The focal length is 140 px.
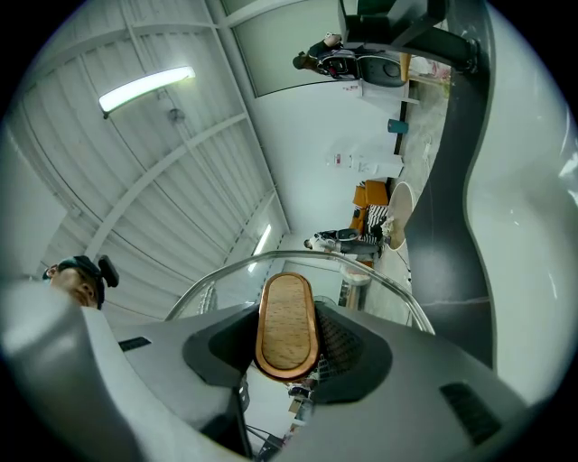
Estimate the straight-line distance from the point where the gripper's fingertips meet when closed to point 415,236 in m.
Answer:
0.335

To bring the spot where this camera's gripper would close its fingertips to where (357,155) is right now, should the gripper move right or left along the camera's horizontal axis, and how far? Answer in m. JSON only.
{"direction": "right", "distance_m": 1.158}

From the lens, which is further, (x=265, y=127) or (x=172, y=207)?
(x=265, y=127)

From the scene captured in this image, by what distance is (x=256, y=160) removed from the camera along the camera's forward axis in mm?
2792

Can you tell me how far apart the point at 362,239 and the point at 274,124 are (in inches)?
122.35

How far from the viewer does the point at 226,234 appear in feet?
7.900

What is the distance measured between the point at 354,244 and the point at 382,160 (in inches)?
64.64

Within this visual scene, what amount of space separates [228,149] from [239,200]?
1.003 meters

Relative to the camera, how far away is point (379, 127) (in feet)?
5.284

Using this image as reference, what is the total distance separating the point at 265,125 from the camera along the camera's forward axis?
2.259m

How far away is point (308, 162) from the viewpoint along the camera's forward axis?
267.1 centimetres

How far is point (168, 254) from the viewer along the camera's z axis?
1.436m

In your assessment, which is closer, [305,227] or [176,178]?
[176,178]

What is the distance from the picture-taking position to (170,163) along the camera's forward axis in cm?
115.4

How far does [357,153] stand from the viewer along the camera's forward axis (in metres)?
1.989

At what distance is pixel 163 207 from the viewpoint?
131.0 centimetres

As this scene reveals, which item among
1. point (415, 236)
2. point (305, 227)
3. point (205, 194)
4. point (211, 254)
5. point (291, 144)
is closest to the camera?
point (415, 236)

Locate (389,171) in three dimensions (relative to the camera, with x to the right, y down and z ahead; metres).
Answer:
(1.673, -1.064, 1.843)

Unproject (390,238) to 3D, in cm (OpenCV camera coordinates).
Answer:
(95.1, 2.9, 110.6)

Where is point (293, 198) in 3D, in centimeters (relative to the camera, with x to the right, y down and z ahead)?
(10.3, -101.7, 369.6)

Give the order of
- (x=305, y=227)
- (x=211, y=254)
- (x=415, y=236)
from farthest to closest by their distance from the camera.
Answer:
(x=305, y=227) → (x=211, y=254) → (x=415, y=236)

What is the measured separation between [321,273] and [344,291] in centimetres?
83.8

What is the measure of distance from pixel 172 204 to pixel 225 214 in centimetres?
96.8

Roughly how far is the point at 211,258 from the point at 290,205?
258.6 cm

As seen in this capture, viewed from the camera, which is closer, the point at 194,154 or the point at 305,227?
the point at 194,154

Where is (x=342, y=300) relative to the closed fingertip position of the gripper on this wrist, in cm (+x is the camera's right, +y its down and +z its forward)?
(147.5, 175.0, 328.5)

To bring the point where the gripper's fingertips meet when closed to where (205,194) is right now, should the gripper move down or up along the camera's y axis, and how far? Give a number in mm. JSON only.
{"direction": "up", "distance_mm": 691}
